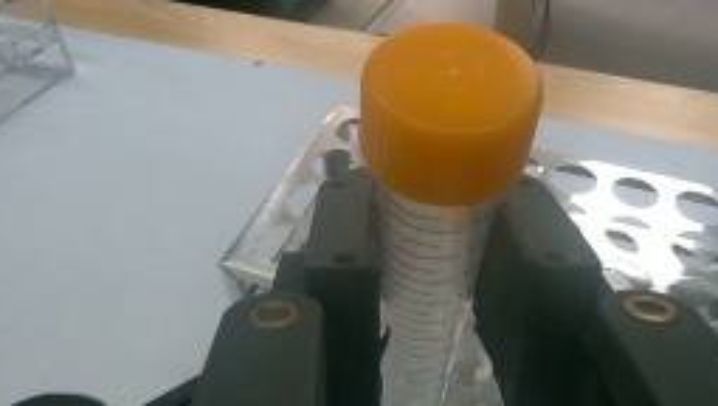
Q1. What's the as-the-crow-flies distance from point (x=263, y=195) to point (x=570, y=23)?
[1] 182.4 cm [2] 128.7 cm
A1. [1]

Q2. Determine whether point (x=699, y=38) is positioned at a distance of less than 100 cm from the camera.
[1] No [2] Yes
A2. [1]

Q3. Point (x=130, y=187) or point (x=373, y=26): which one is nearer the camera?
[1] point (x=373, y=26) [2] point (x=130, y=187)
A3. [2]

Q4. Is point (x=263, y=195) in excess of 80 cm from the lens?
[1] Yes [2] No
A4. [2]

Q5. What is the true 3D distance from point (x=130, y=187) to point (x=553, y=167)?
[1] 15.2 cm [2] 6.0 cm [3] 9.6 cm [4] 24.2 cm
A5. [4]

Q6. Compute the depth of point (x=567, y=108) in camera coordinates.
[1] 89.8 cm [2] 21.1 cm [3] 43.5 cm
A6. [3]

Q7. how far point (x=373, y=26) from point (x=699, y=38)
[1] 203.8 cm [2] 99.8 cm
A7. [2]

